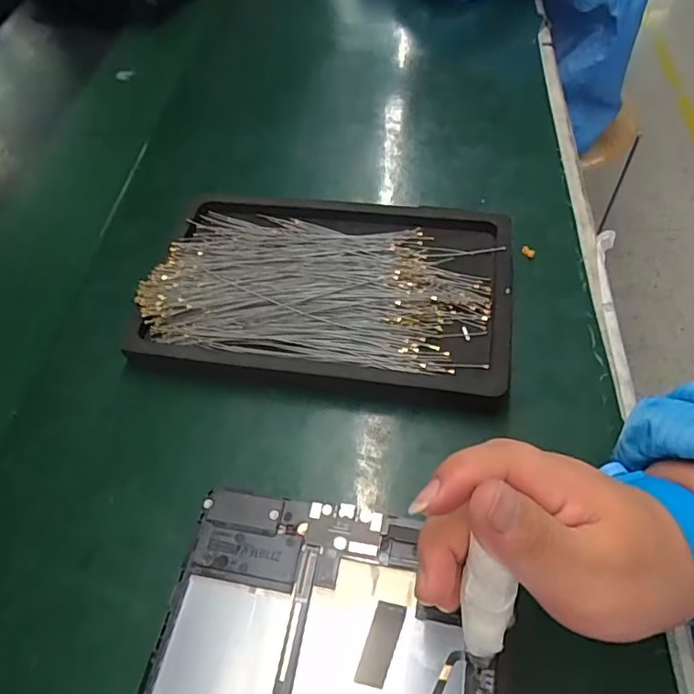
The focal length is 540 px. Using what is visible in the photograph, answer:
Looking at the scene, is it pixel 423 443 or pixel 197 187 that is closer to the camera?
pixel 423 443

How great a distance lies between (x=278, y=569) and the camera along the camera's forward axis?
10.08 inches

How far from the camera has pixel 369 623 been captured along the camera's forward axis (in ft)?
0.798

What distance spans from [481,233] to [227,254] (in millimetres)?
183

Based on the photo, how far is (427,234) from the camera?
0.388 meters

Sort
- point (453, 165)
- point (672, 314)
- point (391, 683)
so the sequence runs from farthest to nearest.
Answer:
point (672, 314), point (453, 165), point (391, 683)

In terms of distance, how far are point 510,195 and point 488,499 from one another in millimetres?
320

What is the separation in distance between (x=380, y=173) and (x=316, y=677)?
1.201 feet

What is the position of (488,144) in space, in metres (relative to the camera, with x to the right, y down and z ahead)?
(0.125, -0.179, 0.476)

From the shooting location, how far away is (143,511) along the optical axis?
305mm

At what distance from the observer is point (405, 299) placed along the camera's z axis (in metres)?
0.346

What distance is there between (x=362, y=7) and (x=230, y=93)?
22.3 cm

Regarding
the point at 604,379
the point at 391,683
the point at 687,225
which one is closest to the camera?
the point at 391,683

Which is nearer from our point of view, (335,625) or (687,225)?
(335,625)

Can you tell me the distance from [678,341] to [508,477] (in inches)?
46.78

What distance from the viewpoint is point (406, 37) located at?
599mm

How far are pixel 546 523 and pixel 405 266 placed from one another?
219mm

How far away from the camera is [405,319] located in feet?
1.126

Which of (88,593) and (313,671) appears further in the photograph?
(88,593)

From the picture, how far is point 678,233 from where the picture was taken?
138.3cm

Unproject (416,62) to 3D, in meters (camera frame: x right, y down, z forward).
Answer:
(0.071, -0.294, 0.558)

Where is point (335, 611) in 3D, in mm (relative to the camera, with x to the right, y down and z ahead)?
(-5, 120, 246)

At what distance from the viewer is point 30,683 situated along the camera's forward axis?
0.262 metres
